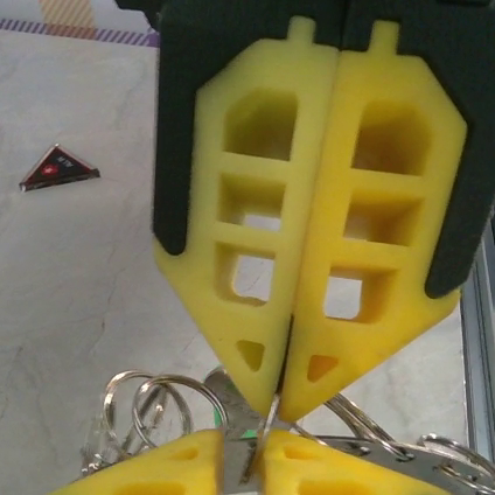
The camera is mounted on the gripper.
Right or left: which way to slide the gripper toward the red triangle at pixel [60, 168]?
left

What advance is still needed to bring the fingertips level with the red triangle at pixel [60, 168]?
35.4 cm

